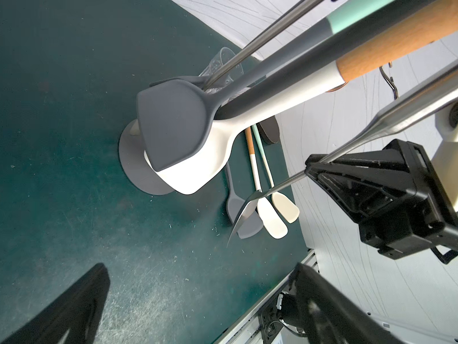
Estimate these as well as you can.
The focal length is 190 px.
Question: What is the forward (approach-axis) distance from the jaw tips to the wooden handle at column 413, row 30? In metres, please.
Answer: 0.070 m

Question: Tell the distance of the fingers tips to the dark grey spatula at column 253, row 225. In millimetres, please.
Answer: 370 mm

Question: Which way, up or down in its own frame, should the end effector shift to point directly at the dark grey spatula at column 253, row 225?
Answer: down

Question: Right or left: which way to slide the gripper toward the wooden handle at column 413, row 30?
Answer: right

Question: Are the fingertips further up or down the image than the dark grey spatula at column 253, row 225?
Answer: down

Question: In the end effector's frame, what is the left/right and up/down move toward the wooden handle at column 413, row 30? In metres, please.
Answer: right: 0.124 m / up: 0.104 m

